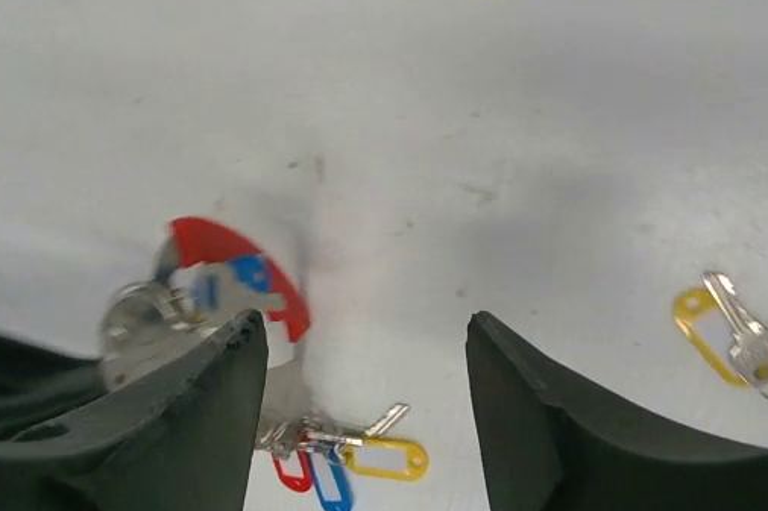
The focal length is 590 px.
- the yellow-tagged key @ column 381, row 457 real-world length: 49 millimetres
